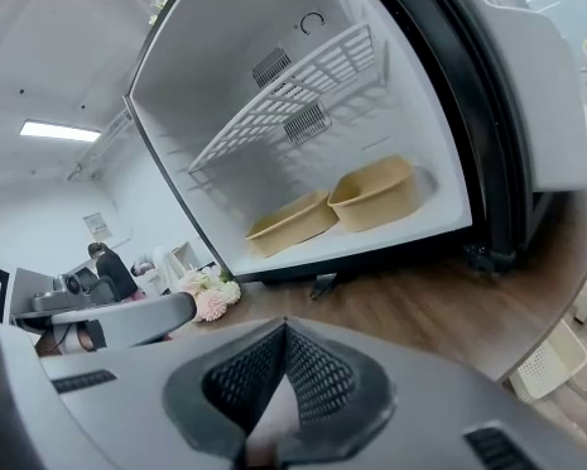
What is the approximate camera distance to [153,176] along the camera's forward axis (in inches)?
127.41

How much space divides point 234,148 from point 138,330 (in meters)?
0.350

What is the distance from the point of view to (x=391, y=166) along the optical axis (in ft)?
0.977

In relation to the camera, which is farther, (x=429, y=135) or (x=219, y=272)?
(x=219, y=272)

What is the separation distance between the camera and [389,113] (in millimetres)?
285

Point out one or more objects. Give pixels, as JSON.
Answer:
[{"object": "door", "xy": [533, 72]}]

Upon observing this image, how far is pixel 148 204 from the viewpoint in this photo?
11.090 ft

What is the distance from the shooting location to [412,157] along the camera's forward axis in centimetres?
30.6

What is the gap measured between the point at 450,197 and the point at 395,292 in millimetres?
121

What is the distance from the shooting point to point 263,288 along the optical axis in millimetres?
370

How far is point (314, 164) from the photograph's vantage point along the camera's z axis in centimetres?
40.1

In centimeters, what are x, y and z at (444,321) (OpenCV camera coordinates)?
(13.5, 7.8, 13.7)

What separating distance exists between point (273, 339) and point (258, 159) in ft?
1.438

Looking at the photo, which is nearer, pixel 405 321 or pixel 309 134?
pixel 405 321

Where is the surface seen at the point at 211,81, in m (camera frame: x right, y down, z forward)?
(-0.186, -0.348, 0.338)

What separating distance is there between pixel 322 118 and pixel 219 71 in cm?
25.4

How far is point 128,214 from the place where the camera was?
3.367 meters

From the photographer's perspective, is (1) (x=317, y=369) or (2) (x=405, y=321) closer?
(1) (x=317, y=369)
